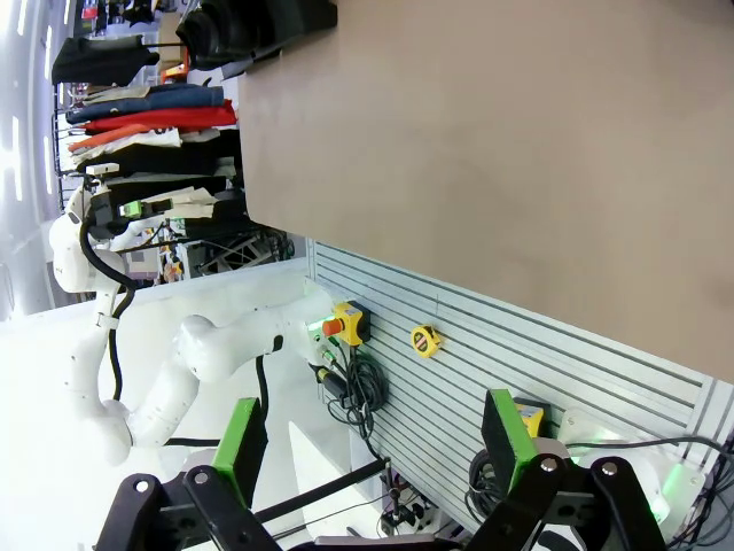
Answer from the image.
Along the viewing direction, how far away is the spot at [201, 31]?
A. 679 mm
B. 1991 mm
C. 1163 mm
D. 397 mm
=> A
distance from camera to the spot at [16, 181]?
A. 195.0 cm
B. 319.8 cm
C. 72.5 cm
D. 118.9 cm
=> B
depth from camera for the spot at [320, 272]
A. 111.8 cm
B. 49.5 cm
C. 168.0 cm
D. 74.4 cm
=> A
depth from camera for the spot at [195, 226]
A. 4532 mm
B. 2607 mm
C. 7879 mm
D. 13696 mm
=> B
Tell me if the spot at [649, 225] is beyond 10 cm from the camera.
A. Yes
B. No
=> A
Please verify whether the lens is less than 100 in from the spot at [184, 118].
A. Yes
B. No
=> A
